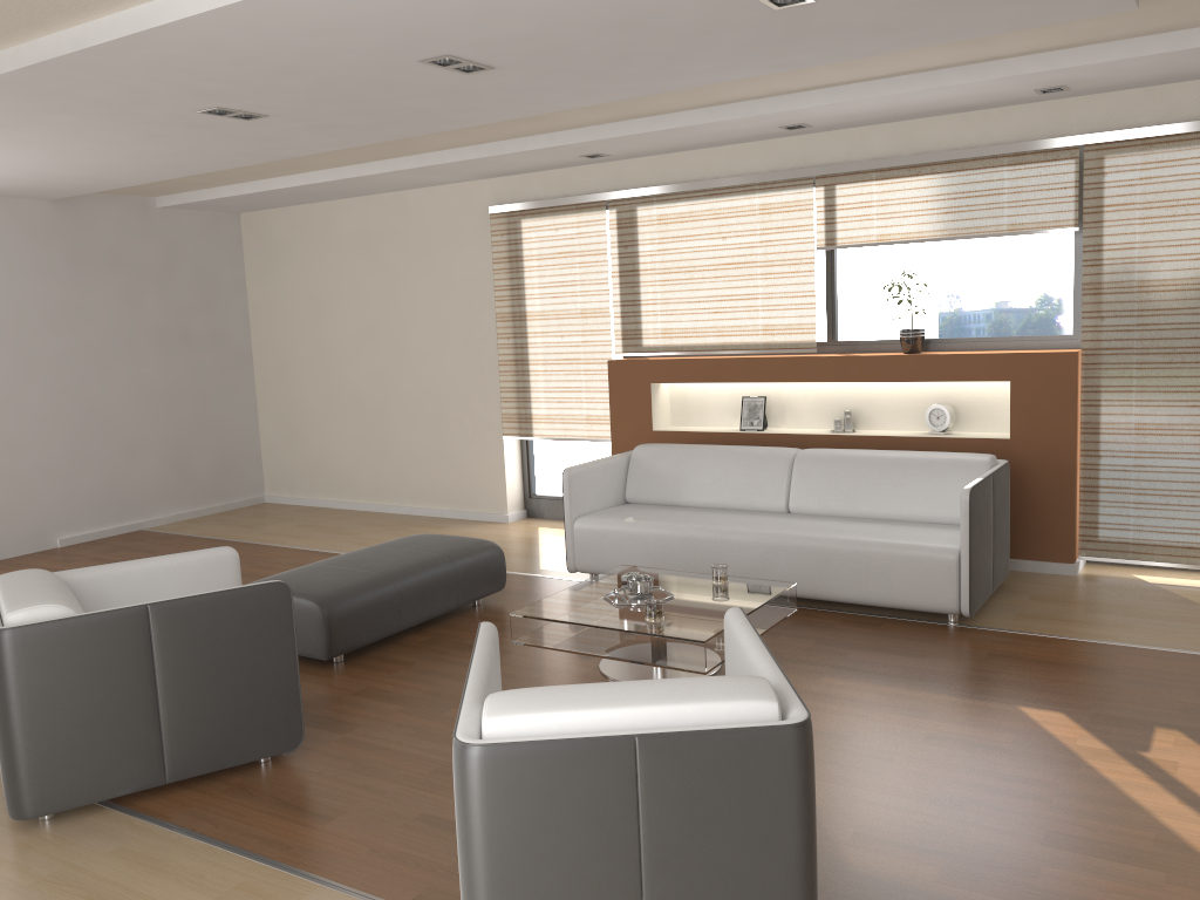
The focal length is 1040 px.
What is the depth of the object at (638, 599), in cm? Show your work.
Edge pixels: (604, 598), (673, 597)
Physical size: about 29.8 cm
Size in the image = sqrt((673 - 604)^2 + (598 - 597)^2) = 69 px
Depth = focal length * physical size / size in the image = 1040 * 29.8 / 69 = 449.2 cm
